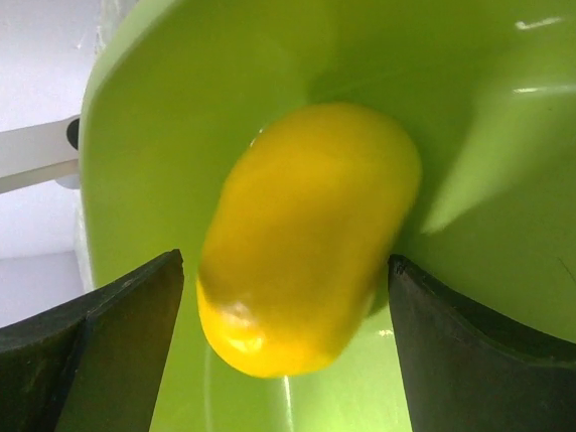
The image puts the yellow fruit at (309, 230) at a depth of 12.7 centimeters.
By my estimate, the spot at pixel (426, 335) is 10.2 centimeters from the camera.
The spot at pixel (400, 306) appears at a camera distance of 12.9 centimeters.
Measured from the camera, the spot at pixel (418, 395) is 10.9 centimeters away.
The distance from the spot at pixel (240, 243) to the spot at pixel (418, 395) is 6.5 centimeters.
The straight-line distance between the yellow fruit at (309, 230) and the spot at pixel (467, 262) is 4.9 centimeters.
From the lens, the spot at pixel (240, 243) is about 13.4 centimeters away.
